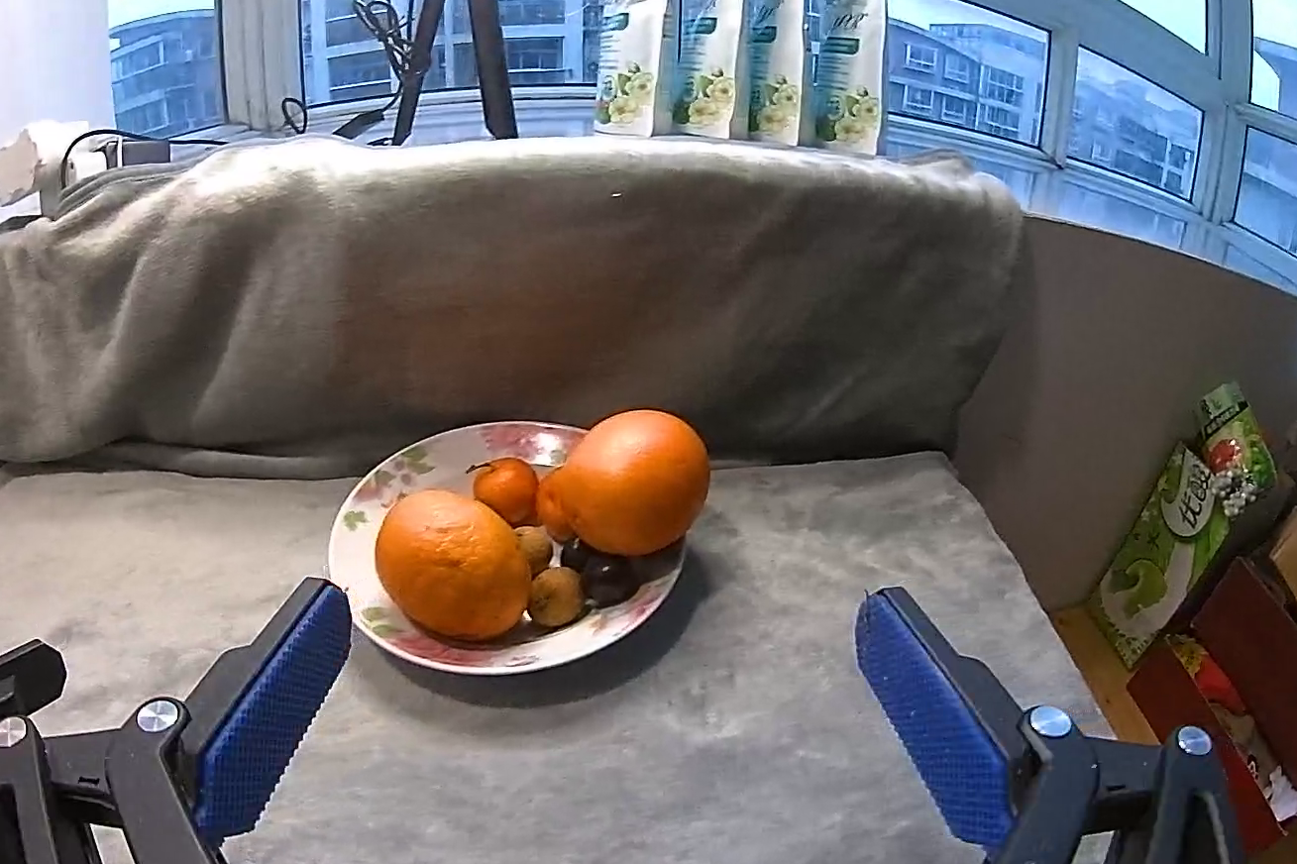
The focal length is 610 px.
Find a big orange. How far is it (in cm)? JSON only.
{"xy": [448, 560], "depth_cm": 22.7}
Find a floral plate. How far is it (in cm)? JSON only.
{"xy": [437, 462], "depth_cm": 34.8}
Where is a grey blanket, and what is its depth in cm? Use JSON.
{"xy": [283, 309], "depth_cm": 31.4}
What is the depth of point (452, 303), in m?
0.321
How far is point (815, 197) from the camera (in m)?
0.305
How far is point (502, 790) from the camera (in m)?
0.203
